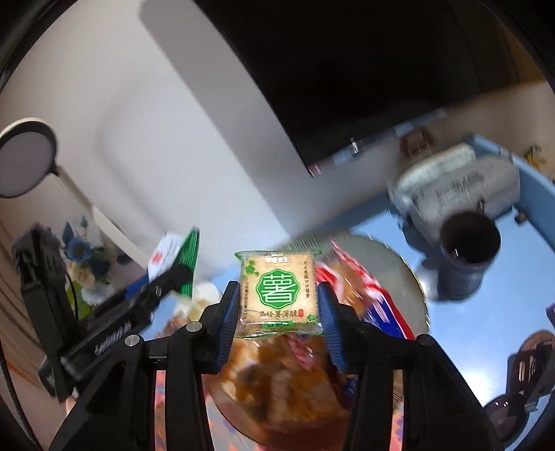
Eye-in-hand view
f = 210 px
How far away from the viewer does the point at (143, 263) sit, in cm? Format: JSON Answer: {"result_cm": 37.0}
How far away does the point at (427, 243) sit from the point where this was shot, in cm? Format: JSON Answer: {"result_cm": 25.8}
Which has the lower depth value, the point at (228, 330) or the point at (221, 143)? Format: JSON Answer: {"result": "point at (228, 330)"}
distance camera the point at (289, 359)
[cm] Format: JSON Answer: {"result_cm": 18.0}
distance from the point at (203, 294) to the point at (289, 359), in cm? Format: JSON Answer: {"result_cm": 31.5}
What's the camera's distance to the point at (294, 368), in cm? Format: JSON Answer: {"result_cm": 17.1}
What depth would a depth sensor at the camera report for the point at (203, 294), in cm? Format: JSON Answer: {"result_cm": 44.2}
